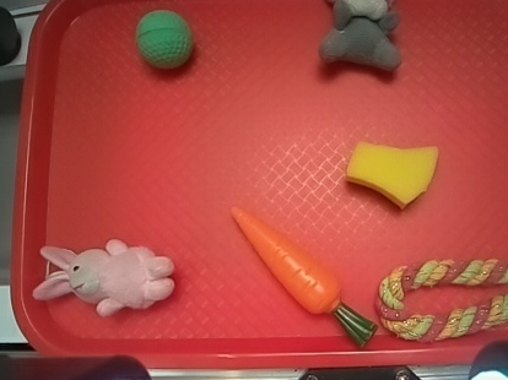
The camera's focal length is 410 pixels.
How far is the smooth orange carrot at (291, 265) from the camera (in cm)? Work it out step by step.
Real size ~ 13.1 cm
Endpoints: (234, 209), (367, 341)
Size in pixels = sqrt((367 - 234)**2 + (341 - 209)**2) = 187 px
Distance = focal length * real size / size in pixels = 410 * 13.1 / 187 = 28.7 cm
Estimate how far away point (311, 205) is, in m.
0.298
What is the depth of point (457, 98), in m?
0.303
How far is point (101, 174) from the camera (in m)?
0.305
